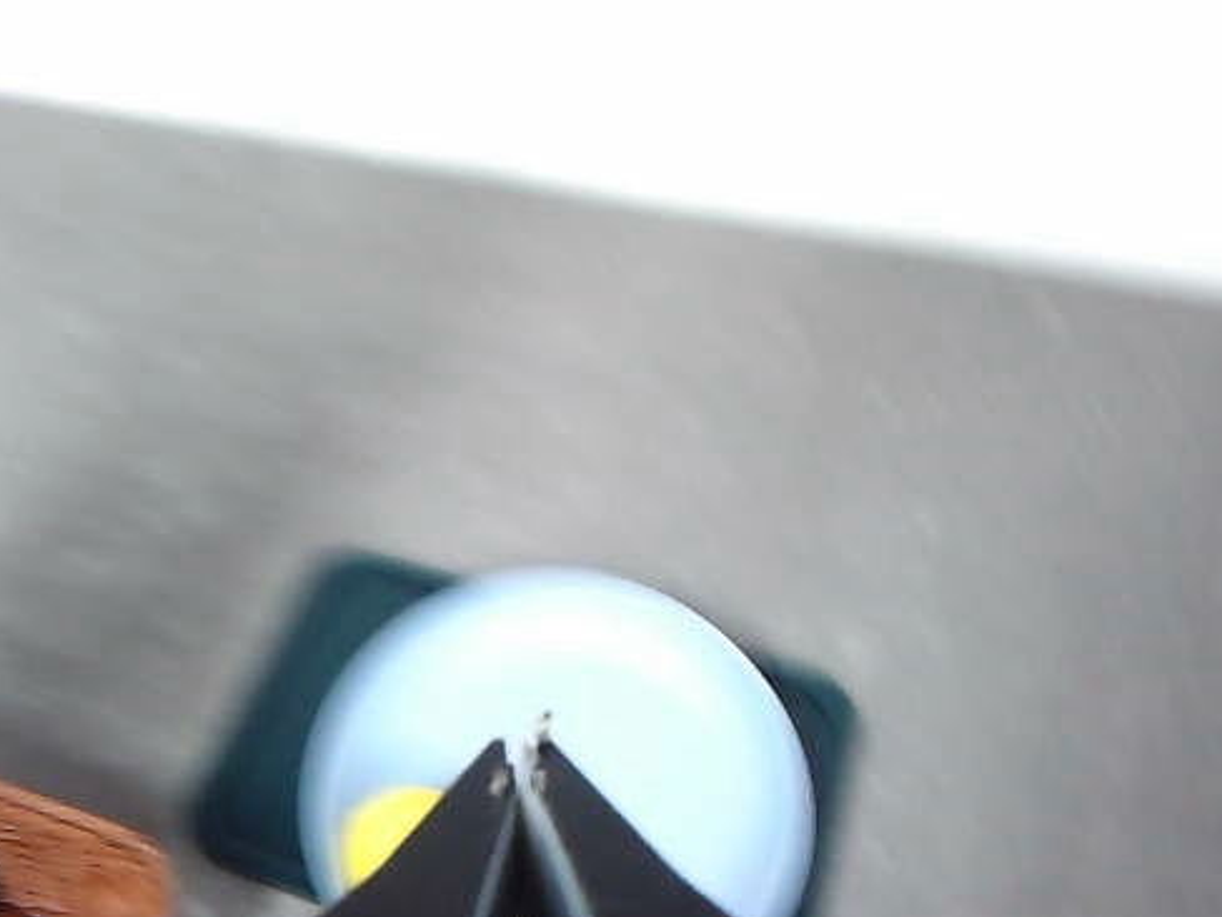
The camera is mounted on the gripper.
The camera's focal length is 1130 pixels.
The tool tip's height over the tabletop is 344 millimetres.
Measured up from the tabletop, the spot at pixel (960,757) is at 0 millimetres.
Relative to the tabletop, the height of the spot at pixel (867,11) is 130 millimetres.
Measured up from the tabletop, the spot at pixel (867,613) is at 0 millimetres.
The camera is 463 millimetres above the tabletop.
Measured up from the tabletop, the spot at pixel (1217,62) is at 125 millimetres.
